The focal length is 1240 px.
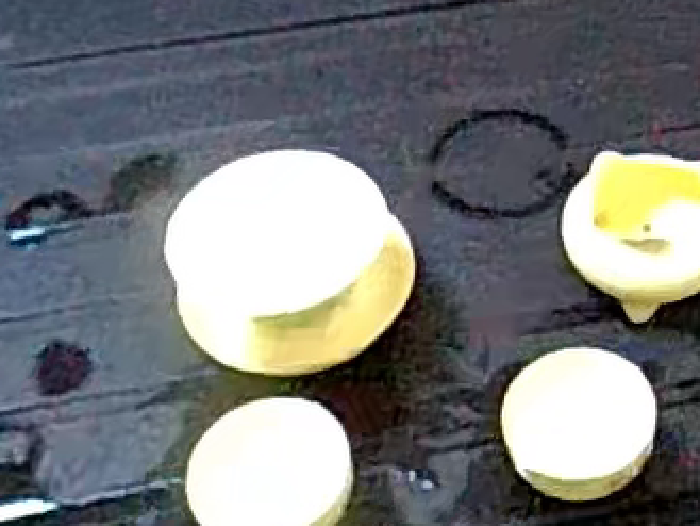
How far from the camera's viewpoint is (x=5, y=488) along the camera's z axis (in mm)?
561

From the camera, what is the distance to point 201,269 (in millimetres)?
553

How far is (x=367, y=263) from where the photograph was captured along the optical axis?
0.563 meters

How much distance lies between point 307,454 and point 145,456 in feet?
0.293

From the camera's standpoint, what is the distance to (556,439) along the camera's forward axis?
490 mm

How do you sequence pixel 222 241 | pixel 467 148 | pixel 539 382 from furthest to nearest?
pixel 467 148 > pixel 222 241 > pixel 539 382

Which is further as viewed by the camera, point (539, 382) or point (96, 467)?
point (96, 467)

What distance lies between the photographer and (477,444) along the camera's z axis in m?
0.539

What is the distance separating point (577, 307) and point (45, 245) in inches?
10.21

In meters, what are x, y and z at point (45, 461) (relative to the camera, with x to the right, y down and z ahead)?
(-0.121, 0.080, 0.567)

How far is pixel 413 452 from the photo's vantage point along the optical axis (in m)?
0.540

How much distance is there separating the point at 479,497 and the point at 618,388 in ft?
0.257

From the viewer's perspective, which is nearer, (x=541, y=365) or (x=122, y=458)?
(x=541, y=365)

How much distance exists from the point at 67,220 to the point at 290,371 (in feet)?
0.517

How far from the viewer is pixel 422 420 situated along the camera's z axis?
547 millimetres

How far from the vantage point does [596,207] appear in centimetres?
56.5

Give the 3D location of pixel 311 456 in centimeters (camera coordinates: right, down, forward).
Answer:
(-1.2, 7.4, 50.3)

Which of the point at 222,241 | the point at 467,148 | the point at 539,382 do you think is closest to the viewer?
the point at 539,382

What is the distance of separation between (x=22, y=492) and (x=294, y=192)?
0.530 feet

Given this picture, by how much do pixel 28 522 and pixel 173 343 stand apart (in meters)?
0.095

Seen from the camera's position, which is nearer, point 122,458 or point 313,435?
point 313,435

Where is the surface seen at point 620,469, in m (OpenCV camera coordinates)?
(0.106, 0.081, 0.485)

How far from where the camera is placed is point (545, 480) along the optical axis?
0.490 metres
